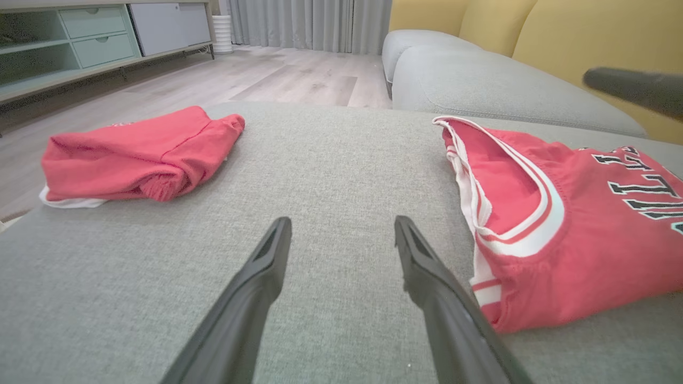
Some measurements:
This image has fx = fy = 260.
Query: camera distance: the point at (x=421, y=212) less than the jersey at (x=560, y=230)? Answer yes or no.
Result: No.
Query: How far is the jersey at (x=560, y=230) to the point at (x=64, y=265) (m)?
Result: 0.329 meters.
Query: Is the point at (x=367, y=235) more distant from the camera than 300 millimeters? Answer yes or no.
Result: No.
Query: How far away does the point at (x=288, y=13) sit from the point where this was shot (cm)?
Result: 308.0 centimeters.
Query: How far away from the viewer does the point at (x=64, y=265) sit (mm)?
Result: 169 millimeters.
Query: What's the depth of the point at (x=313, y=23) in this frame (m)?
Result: 3.114 meters.
